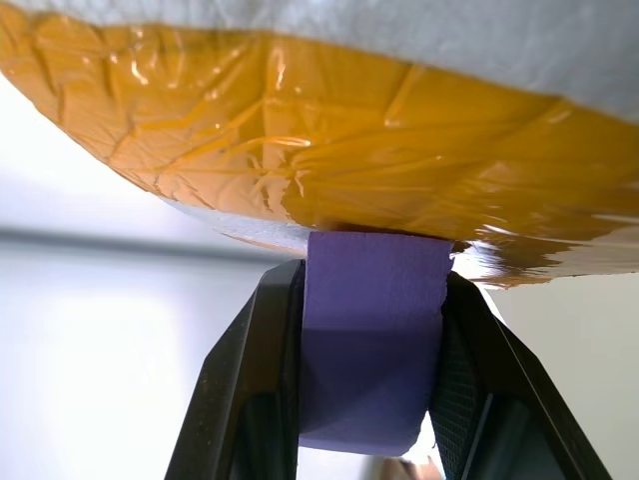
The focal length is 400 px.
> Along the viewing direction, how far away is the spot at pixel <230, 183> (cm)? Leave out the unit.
6.5
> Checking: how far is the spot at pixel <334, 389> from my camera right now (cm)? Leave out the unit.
7.5
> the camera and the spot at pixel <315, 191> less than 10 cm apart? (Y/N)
Y
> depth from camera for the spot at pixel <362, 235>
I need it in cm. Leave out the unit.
6.8
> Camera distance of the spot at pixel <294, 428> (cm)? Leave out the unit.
6.8
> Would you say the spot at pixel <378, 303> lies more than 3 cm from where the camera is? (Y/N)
Y
